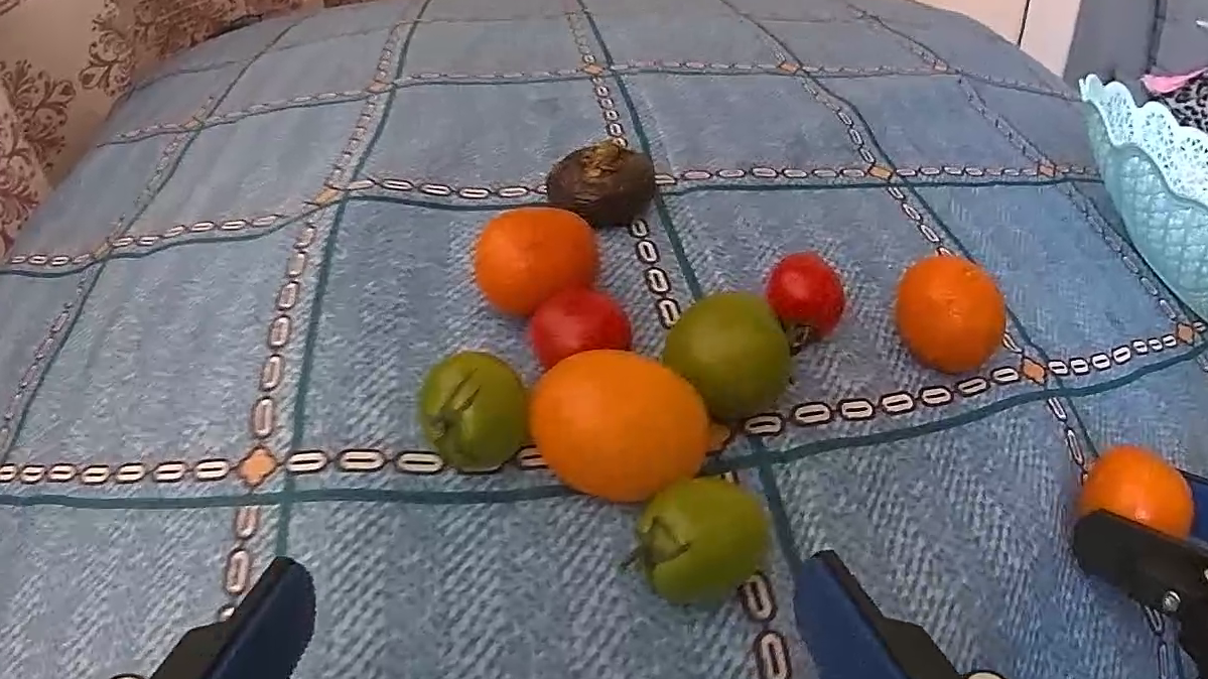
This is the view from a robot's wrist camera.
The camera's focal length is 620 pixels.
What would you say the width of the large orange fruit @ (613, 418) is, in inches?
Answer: I'd put it at 1.7 inches.
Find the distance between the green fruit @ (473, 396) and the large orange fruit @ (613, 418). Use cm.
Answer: ~3.4 centimetres
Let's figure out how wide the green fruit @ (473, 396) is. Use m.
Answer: Maybe 0.027 metres.
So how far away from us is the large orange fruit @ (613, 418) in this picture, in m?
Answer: Around 0.139 metres.
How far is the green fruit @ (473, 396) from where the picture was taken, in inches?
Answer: It's about 5.8 inches away.
